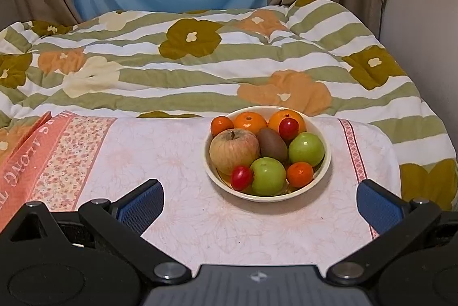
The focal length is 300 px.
What gripper opening do I need for the large yellow-red apple? Use a full sentence.
The true width of the large yellow-red apple is 2.8 in.

Depth-wise, the brown kiwi or the floral quilt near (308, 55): which comes first? Use a full sentence.
Looking at the brown kiwi and the floral quilt, the camera sits closer to the brown kiwi.

how far away is the large yellow-red apple near (233, 147) from the fruit bowl near (288, 193)
Use a full sentence.
In the real scene, the fruit bowl near (288, 193) and the large yellow-red apple near (233, 147) are separated by 3.9 in, point to point.

Distance of the large yellow-red apple from the lens? Use a full sentence.
The large yellow-red apple appears at a camera distance of 16.6 in.

